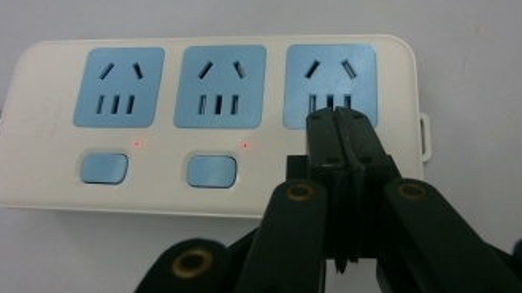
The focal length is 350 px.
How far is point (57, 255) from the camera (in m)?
0.150
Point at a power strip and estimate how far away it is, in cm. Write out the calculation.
Location: (153, 124)
Edges: (203, 39), (205, 215)
Size in the image = sqrt((205 - 203)^2 + (215 - 39)^2) = 176 px
Actual size: about 6.9 cm
Distance from the camera = focal length * actual size / size in the image = 350 * 6.9 / 176 = 13.7 cm
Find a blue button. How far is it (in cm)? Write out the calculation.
Location: (103, 165)
Edges: (104, 152), (104, 182)
Size in the image = 182 - 152 = 30 px
Actual size: about 1.1 cm
Distance from the camera = focal length * actual size / size in the image = 350 * 1.1 / 30 = 12.8 cm
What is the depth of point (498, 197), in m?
0.142
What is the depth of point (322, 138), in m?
0.088
